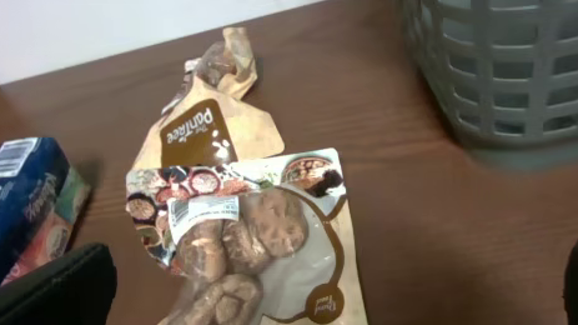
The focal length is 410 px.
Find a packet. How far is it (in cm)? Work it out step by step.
Pixel: (249, 233)
Edge pixels: (160, 264), (354, 246)
Apparent size = sqrt((354 - 160)^2 + (264 - 246)^2) = 195 px
Real size ≈ 12.7 cm
Distance from the camera = focal length * real size / apparent size = 410 * 12.7 / 195 = 26.7 cm
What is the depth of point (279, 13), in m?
0.617
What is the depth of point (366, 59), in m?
0.456
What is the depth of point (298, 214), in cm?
28.4
